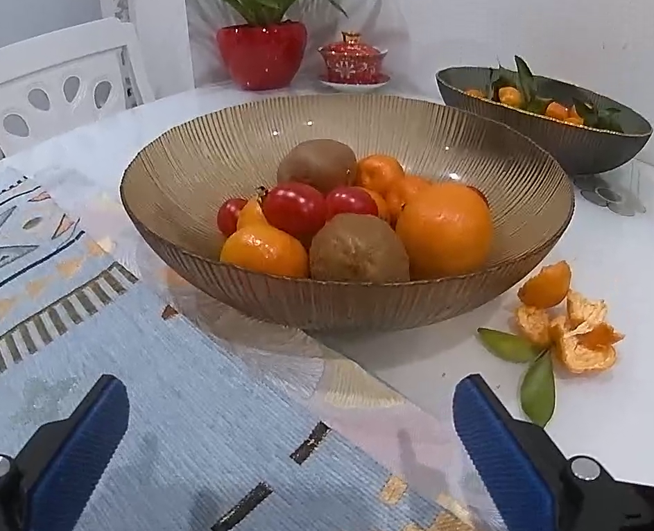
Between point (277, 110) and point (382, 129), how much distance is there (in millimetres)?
91

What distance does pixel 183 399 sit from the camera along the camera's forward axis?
0.553 ft

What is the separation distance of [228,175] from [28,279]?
16.7cm

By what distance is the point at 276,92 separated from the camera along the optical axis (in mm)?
660

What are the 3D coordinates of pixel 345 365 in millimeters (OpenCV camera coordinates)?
(8, 45, 189)

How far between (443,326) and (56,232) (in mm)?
280

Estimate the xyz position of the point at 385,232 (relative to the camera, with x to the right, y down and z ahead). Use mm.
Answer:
(28, -15, 200)

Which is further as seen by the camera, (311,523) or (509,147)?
(509,147)

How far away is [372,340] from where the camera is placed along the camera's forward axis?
220 millimetres

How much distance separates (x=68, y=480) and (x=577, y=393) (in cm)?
21.7

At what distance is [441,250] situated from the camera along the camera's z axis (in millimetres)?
217

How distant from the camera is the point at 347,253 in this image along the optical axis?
187 mm

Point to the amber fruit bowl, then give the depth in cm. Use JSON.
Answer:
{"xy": [344, 291], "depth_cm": 14.5}

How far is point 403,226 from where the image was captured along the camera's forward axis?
0.23 m

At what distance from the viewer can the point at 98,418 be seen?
87 mm

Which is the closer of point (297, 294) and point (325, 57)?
point (297, 294)

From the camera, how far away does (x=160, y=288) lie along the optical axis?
231 millimetres

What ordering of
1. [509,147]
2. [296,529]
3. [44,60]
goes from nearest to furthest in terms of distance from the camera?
[296,529] < [509,147] < [44,60]
